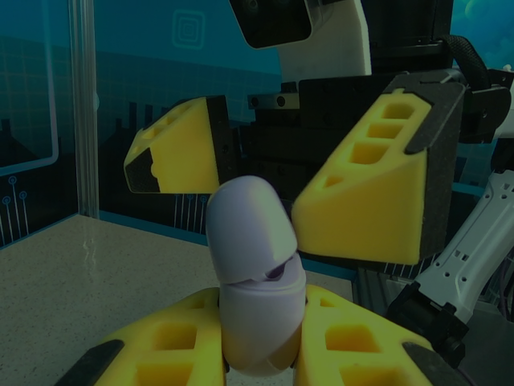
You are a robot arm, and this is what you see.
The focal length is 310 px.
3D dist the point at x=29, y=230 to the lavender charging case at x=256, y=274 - 836 mm
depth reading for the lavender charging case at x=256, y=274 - 64 mm
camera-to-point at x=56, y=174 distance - 754 mm
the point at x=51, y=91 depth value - 697 mm
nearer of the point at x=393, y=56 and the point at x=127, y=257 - The point at x=393, y=56
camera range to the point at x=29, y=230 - 713 mm
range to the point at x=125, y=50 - 726 mm
